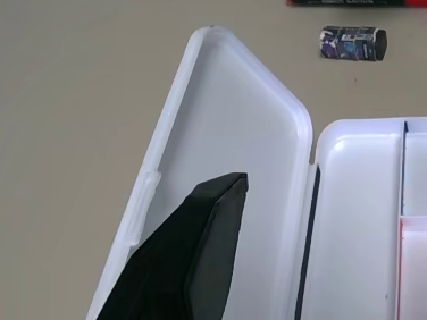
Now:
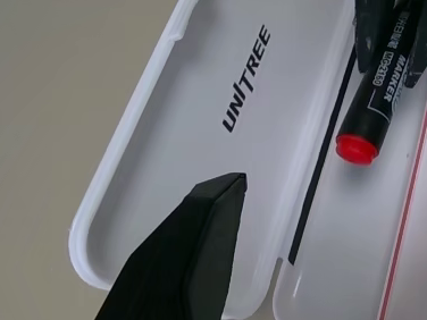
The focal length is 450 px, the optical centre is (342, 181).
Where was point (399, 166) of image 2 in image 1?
[381, 310]
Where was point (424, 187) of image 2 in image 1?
out of view
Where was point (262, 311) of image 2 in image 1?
out of view
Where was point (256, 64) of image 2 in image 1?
hidden
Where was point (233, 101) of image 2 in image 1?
hidden
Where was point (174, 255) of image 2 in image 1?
on the gripper
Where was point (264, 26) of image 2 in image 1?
hidden
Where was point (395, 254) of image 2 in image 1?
out of view
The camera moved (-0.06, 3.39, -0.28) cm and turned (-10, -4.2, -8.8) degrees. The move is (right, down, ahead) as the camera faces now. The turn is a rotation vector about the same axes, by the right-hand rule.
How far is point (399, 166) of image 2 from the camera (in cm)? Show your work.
Match in image 1: (381, 310)
Lens distortion: small
With the camera's turn undone = (381, 310) rotated by (10, 4.2, 8.8) degrees = (399, 236)
Disparity in y = 236 - 166 = 70 px
Pixels from centre = 236 - 181 = 55 px
Depth = (focal length × move down - pixels from centre × move ahead) / disparity = (450 × 3.39 - 55 × (-0.28)) / 70 = (1525.5 - (-15.4)) / 70 = 1540.9 / 70 = 22.0 cm
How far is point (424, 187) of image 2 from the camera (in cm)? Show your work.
Match in image 1: out of view, so can't triangulate
Depth ≈ 21.2 cm
